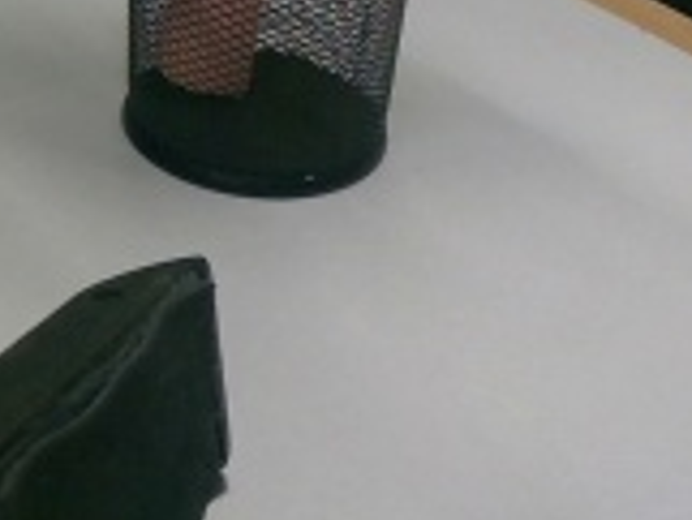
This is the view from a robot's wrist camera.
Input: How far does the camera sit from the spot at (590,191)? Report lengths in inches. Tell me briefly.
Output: Measured from the camera, the spot at (590,191) is 12.6 inches away.
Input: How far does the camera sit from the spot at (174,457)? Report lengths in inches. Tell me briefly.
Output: Measured from the camera, the spot at (174,457) is 3.3 inches away.
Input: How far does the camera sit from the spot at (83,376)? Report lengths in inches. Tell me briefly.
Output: Measured from the camera, the spot at (83,376) is 2.8 inches away.
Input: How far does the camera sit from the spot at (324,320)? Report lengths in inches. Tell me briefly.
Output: Measured from the camera, the spot at (324,320) is 10.0 inches away.
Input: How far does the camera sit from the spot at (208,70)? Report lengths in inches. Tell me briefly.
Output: Measured from the camera, the spot at (208,70) is 10.7 inches away.
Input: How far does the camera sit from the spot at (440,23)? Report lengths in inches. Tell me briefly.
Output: Measured from the camera, the spot at (440,23) is 16.1 inches away.
